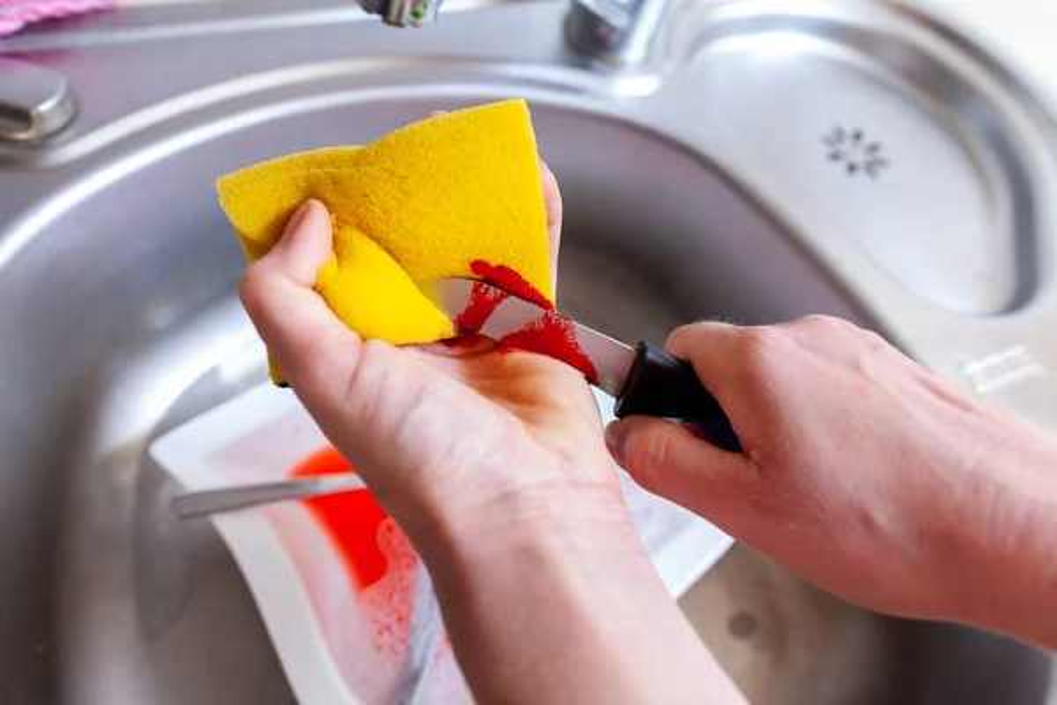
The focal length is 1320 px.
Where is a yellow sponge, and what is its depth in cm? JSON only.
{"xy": [411, 217], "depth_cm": 41.5}
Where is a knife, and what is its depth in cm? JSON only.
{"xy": [591, 356], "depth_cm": 42.4}
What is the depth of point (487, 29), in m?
0.561
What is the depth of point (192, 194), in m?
0.521
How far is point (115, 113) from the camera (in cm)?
50.3
